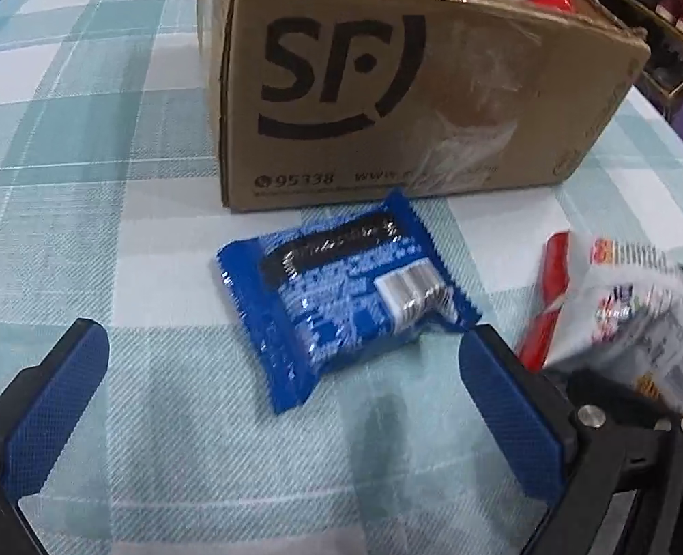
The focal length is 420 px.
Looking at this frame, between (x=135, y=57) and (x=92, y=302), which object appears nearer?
(x=92, y=302)

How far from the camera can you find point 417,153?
200 mm

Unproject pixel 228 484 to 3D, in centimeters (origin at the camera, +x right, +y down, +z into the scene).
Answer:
(-3.9, 8.1, 14.3)

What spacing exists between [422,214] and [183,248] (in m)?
0.131

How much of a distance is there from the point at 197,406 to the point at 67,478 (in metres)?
0.063

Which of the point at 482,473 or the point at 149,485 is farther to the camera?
the point at 482,473

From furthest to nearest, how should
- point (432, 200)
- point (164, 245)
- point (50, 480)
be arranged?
point (432, 200), point (164, 245), point (50, 480)

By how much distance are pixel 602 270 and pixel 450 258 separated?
0.274ft

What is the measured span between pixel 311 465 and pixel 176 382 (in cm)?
6.3

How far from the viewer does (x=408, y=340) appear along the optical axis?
184 millimetres

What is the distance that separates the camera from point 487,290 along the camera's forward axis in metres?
0.217

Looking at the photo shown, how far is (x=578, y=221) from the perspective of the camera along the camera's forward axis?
0.866ft

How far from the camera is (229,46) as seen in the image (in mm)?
125

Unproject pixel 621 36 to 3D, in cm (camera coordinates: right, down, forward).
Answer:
(15.7, -11.6, 16.1)

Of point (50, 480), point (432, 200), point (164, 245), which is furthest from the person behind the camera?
point (432, 200)

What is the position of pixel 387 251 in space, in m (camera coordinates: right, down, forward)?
(0.019, -0.010, 0.173)

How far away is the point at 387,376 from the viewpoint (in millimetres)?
181

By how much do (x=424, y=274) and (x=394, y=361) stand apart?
43mm

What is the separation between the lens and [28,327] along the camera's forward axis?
151mm

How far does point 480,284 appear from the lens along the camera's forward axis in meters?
0.218

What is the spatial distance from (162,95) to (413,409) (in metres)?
0.249

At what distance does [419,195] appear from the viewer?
23.7 cm
